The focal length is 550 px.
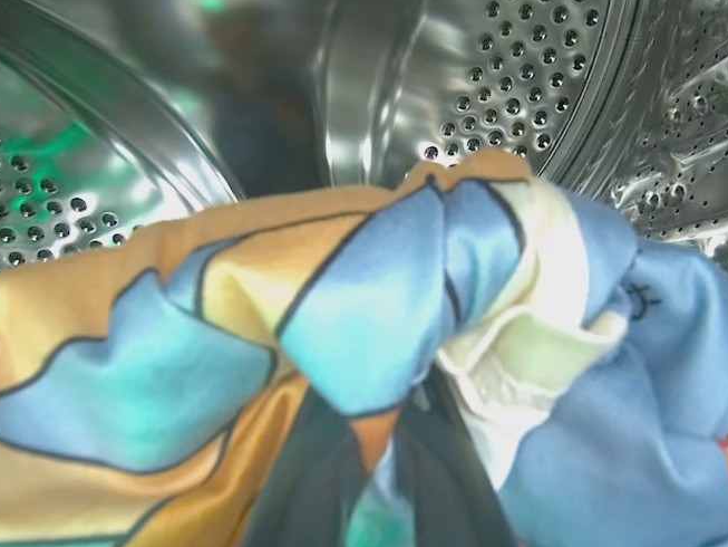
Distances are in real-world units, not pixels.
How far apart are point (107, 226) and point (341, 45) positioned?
0.621 feet

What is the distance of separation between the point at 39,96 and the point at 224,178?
4.23 inches

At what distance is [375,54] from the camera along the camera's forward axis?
30.1 centimetres

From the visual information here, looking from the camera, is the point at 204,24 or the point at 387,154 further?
the point at 387,154

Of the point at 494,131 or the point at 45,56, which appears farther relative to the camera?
the point at 494,131

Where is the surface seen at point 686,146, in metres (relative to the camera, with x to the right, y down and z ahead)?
(0.182, -0.071, 0.296)

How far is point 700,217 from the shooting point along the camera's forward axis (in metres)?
0.281

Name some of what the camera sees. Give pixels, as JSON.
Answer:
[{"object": "clothes", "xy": [149, 376]}]

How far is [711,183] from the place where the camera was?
27.7 cm

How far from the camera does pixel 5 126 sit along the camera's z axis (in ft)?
1.025

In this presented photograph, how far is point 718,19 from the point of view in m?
0.273

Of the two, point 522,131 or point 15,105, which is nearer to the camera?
point 15,105

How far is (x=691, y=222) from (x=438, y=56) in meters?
0.172

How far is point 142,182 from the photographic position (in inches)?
13.30

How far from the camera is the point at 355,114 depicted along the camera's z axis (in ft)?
1.038

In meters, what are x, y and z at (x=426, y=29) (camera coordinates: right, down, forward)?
(0.036, -0.141, 0.308)

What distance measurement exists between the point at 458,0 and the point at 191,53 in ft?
0.502

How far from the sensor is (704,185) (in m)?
0.281
